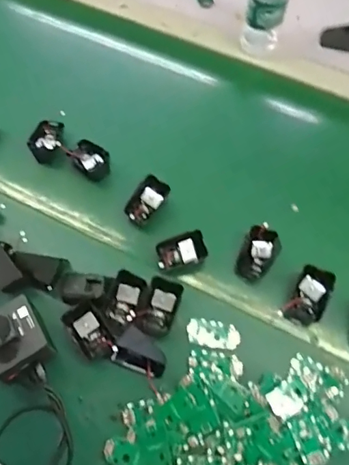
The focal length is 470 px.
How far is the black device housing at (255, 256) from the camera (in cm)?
64.8
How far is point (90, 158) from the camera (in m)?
0.704
